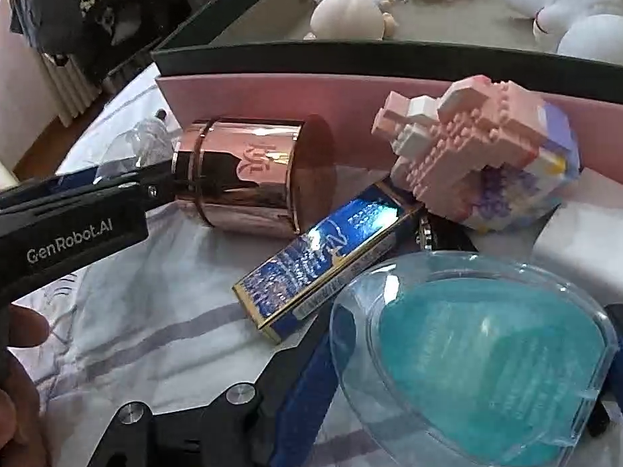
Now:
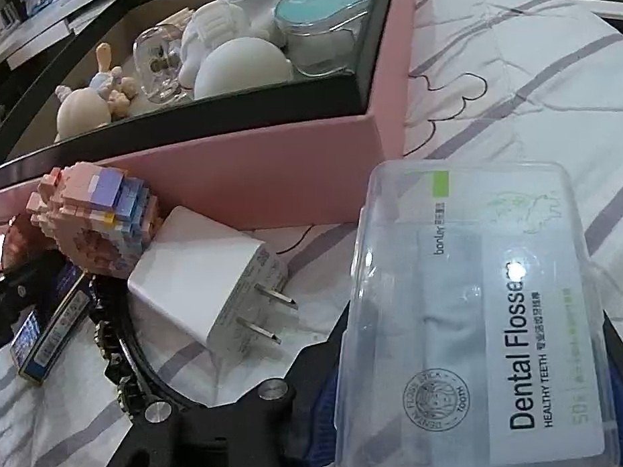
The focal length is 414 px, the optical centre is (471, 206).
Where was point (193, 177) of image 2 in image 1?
out of view
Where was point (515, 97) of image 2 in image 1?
out of view
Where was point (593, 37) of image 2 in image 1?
out of view
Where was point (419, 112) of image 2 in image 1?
out of view
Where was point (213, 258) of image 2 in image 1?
out of view
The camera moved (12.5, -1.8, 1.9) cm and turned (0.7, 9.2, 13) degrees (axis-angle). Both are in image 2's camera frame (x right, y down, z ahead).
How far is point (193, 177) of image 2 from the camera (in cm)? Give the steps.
In image 1: out of view, so can't triangulate
Depth ≈ 11.9 cm
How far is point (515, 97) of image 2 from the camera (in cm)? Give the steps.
In image 1: out of view, so can't triangulate
Depth ≈ 18.4 cm
